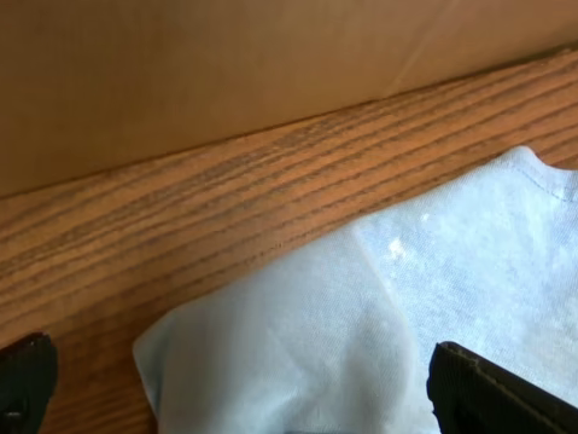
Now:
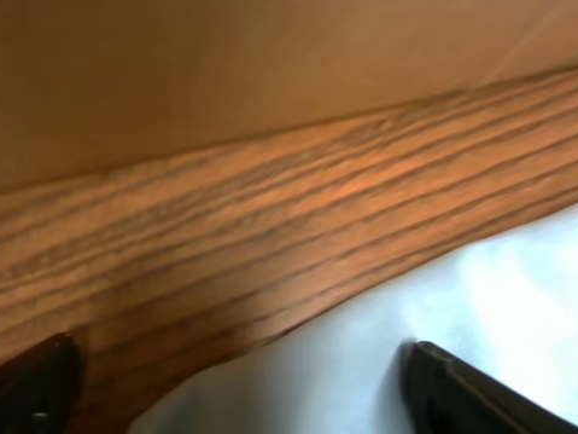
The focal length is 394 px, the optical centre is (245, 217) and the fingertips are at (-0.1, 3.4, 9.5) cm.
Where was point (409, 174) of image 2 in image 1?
[329, 166]
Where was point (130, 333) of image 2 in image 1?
[132, 283]
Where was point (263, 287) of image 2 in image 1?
[221, 250]
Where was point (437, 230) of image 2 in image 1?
[345, 207]
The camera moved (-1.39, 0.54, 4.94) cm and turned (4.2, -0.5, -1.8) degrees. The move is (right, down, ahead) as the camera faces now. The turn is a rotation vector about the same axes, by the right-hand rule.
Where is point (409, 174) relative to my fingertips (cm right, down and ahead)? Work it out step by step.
In image 1: (329, 166)
Lens distortion: small
With the camera's turn undone = (329, 166) rotated by (-4.2, 0.5, 1.8) degrees = (333, 198)
Shift in x = 333 - 409 = -76 px
Pixels from centre = 333 - 245 = 88 px
Depth = (focal length · move right - pixels from centre · move ahead) / shift = (394 · (-1.39) - 88 · 4.94) / (-76) = (-547.66 - 434.72) / (-76) = -982.38 / (-76) = 12.9 cm
Right of the camera = (x - centre x) · depth / focal length = (409 - 245) · 12.9 / 394 = 5.4 cm
Down from the camera = (y - centre y) · depth / focal length = (174 - 217) · 12.9 / 394 = -1.4 cm
Offset = (right, down, depth) - fingertips = (5.4, -1.4, 12.9) - (-0.1, 3.4, 9.5) = (5.5, -4.8, 3.4) cm
Between the fingers? no
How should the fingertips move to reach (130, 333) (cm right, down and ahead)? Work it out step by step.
In image 1: (132, 283)
Lens distortion: small
With the camera's turn undone = (132, 283) rotated by (-4.2, 0.5, 1.8) degrees = (132, 309)
Shift in y = 309 - 333 = -24 px
Pixels from centre = 309 - 217 = 92 px
Depth = (focal length · move down - pixels from centre · move ahead) / shift = (394 · 0.54 - 92 · 4.94) / (-24) = (212.76 - 454.48) / (-24) = -241.72 / (-24) = 10.1 cm
Right of the camera = (x - centre x) · depth / focal length = (130 - 245) · 10.1 / 394 = -2.9 cm
Down from the camera = (y - centre y) · depth / focal length = (333 - 217) · 10.1 / 394 = 3.0 cm
Offset = (right, down, depth) - fingertips = (-2.9, 3.0, 10.1) - (-0.1, 3.4, 9.5) = (-2.8, -0.4, 0.6) cm
Between the fingers? maybe
